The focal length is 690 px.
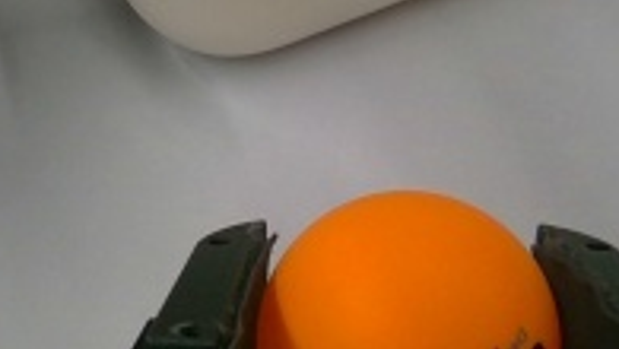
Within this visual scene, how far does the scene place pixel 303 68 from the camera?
188 millimetres

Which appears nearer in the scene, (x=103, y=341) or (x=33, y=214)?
(x=103, y=341)

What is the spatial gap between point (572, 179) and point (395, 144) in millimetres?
43

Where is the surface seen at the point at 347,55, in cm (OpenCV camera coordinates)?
(1.0, -3.2, 18.8)

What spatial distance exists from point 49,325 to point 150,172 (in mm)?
45

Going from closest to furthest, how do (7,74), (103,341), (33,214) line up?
(103,341), (33,214), (7,74)

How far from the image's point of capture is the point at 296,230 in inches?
6.37

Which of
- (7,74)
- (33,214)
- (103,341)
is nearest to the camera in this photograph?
(103,341)

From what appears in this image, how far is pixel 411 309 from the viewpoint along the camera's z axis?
66mm

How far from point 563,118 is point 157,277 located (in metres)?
0.10

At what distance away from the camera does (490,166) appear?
0.16 metres

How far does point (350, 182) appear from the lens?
167 mm

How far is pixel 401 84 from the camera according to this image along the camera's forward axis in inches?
7.11

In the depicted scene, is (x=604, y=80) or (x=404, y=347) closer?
(x=404, y=347)

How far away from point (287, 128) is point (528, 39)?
6.8 cm

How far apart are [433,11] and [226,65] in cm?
5.9

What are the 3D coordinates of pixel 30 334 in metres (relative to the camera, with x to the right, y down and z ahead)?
(-0.064, 0.037, 0.158)

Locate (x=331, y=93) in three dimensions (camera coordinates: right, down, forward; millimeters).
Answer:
(6, -21, 182)

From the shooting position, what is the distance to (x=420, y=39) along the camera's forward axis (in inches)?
7.39

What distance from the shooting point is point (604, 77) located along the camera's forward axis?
0.564 feet

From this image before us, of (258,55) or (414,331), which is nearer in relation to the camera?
(414,331)

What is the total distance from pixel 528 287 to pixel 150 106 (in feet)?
0.45

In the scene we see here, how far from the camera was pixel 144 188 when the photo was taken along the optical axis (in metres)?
0.17
